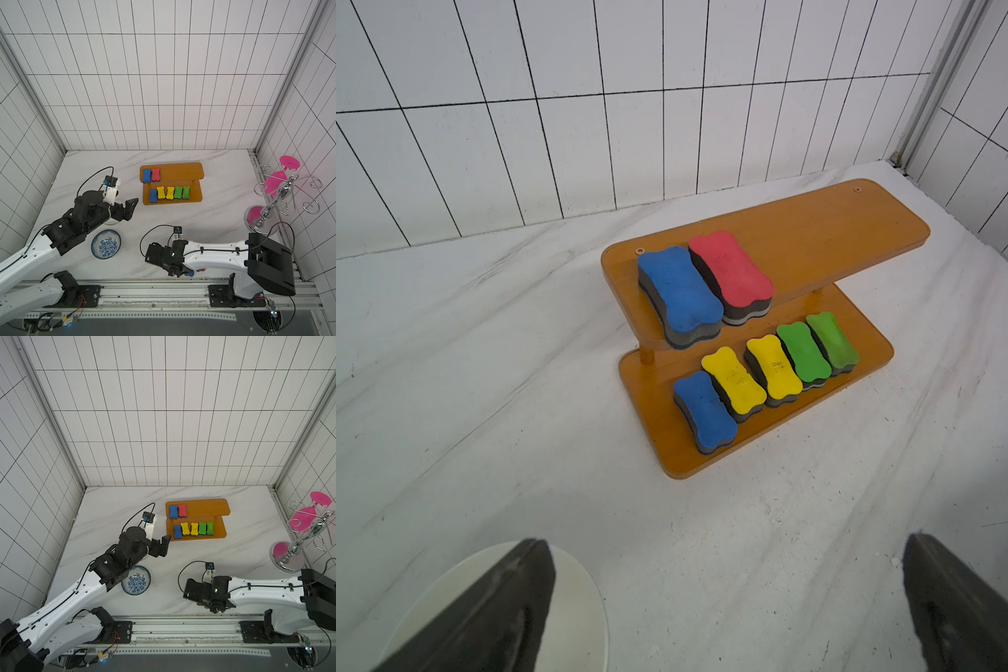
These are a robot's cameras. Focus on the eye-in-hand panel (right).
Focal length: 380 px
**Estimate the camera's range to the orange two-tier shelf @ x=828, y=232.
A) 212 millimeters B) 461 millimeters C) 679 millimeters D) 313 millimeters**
D

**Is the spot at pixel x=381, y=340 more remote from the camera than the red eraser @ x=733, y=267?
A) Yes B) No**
A

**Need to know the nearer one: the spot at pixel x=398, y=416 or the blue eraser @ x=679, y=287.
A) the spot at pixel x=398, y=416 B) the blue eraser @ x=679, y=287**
B

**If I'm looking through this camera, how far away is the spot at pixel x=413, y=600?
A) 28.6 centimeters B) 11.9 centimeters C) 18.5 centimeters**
A

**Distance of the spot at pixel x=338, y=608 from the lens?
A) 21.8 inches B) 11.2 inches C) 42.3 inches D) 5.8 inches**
B

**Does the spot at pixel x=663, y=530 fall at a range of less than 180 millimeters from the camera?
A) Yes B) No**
B

